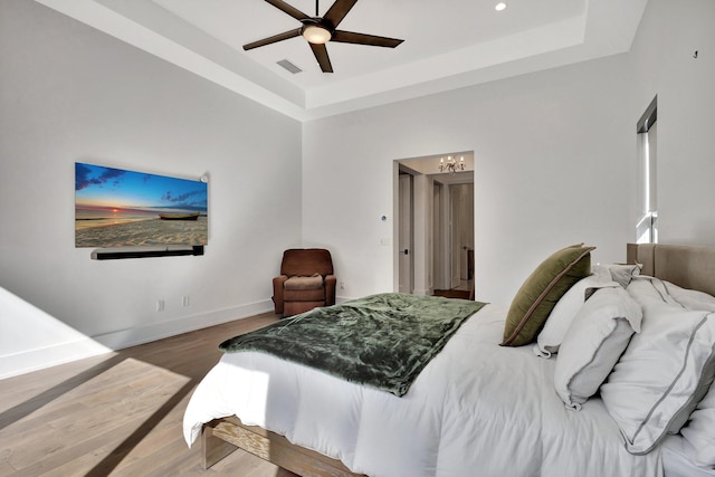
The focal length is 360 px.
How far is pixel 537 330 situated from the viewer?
1625 mm

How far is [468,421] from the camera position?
1170mm

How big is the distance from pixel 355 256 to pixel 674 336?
179 inches

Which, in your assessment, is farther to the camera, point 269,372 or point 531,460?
point 269,372

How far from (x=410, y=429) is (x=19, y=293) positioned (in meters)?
3.40

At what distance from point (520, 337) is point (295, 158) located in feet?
15.7

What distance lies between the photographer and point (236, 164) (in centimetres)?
479

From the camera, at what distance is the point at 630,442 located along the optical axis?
0.96 meters

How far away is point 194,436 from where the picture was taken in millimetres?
1758

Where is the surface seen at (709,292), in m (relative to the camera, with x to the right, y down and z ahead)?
(1.32, 0.20, 1.35)

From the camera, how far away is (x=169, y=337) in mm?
3908

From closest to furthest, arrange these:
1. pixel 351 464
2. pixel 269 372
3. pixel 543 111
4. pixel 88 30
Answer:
pixel 351 464 → pixel 269 372 → pixel 88 30 → pixel 543 111

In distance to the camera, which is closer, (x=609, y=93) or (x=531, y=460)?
(x=531, y=460)

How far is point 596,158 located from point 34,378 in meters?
5.55

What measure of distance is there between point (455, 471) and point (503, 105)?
420 cm

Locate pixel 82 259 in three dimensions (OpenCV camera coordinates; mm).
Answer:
(-2537, 196, 3311)

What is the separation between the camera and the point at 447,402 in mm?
1225

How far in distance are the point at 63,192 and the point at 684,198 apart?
4548 mm

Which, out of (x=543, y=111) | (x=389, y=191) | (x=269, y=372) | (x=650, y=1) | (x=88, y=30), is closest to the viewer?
(x=269, y=372)

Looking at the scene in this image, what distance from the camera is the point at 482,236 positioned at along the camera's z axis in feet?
14.6

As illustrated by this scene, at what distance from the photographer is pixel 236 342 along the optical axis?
1.76 metres

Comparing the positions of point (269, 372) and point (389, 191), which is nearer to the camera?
point (269, 372)

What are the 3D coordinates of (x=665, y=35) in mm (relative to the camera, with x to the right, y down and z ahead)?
(1982, -1309, 2314)
